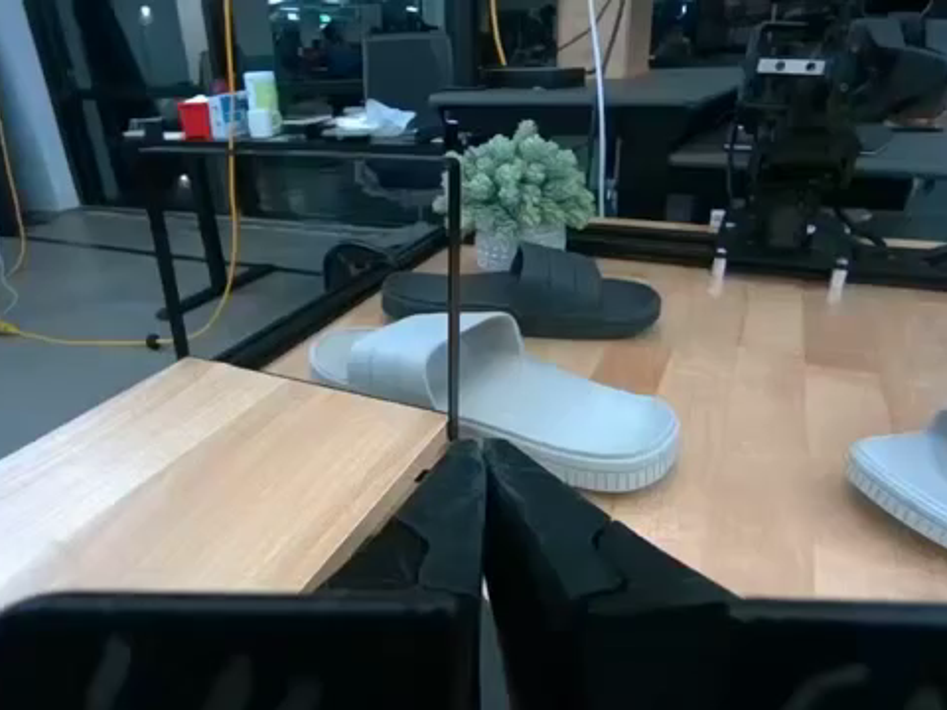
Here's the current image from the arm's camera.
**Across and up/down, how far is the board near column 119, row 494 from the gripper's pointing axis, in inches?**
Go 6.0 in to the left and 4.1 in down.

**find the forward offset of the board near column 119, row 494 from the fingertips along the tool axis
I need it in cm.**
16.3 cm more.

